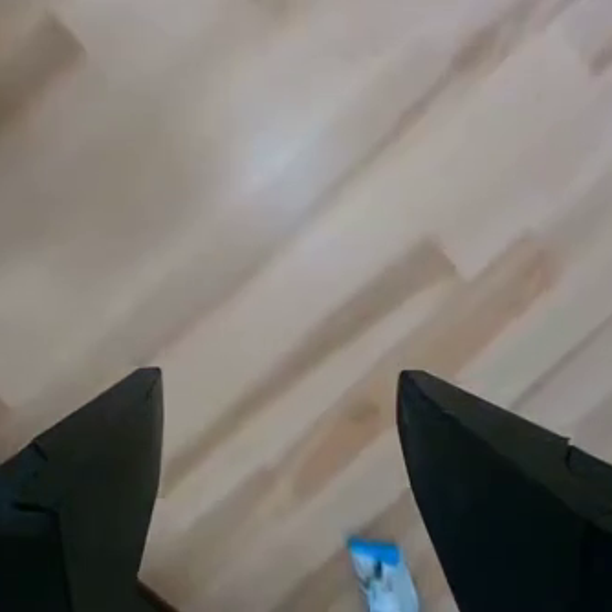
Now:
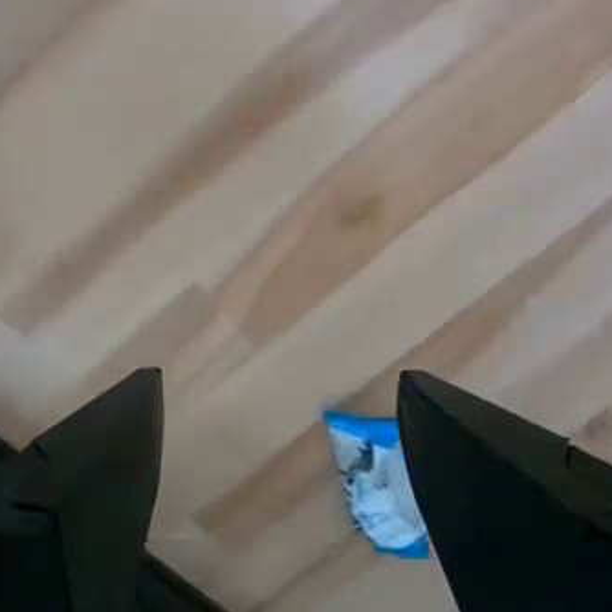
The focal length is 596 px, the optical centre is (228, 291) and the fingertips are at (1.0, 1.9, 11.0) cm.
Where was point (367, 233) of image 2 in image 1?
[371, 426]
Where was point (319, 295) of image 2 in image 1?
[343, 465]
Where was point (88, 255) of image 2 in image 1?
[192, 452]
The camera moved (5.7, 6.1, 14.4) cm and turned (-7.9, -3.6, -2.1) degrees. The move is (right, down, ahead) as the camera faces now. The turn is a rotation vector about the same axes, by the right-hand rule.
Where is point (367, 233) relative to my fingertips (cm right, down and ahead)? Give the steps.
Match in image 1: (371, 426)
Lens distortion: small
With the camera's turn undone = (371, 426) rotated by (7.9, 3.6, 2.1) degrees = (404, 349)
Shift in y = 349 - 233 = 116 px
Pixels from centre = 349 - 291 = 58 px
Depth = (focal length * move down - pixels from centre * move ahead) / shift = (596 * 6.1 - 58 * 14.4) / 116 = (3635.6 - 835.2) / 116 = 2800.4 / 116 = 24.1 cm
Right of the camera = (x - centre x) * depth / focal length = (367 - 228) * 24.1 / 596 = 5.6 cm
Down from the camera = (y - centre y) * depth / focal length = (233 - 291) * 24.1 / 596 = -2.3 cm
From the fingertips = (right, down, depth) - fingertips = (5.6, -2.3, 24.1) - (1.0, 1.9, 11.0) = (4.6, -4.2, 13.1) cm
Would the fingertips close on that exact spot? no
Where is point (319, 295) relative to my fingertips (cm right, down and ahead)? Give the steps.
Match in image 1: (343, 465)
Lens distortion: small
With the camera's turn undone = (343, 465) rotated by (7.9, 3.6, 2.1) degrees = (373, 385)
Shift in y = 385 - 295 = 90 px
Pixels from centre = 385 - 291 = 94 px
Depth = (focal length * move down - pixels from centre * move ahead) / shift = (596 * 6.1 - 94 * 14.4) / 90 = (3635.6 - 1353.6) / 90 = 2282 / 90 = 25.4 cm
Right of the camera = (x - centre x) * depth / focal length = (319 - 228) * 25.4 / 596 = 3.9 cm
Down from the camera = (y - centre y) * depth / focal length = (295 - 291) * 25.4 / 596 = 0.2 cm
From the fingertips = (right, down, depth) - fingertips = (3.9, 0.2, 25.4) - (1.0, 1.9, 11.0) = (2.9, -1.7, 14.4) cm
Would the fingertips close on that exact spot? no
